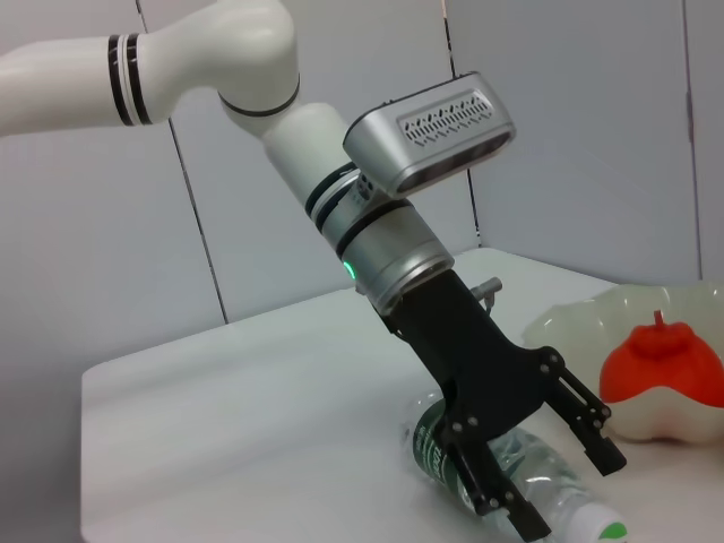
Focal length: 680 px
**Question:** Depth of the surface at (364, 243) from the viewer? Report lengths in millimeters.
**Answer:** The surface at (364, 243) sits about 406 mm away.

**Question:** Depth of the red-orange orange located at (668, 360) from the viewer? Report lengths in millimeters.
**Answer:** The red-orange orange located at (668, 360) sits about 484 mm away.

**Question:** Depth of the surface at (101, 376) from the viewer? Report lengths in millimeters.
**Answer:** The surface at (101, 376) sits about 838 mm away.

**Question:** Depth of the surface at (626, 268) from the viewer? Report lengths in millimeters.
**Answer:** The surface at (626, 268) sits about 788 mm away.

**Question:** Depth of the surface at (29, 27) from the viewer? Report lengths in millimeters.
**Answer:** The surface at (29, 27) sits about 782 mm away.

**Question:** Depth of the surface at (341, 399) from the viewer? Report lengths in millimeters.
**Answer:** The surface at (341, 399) sits about 652 mm away.

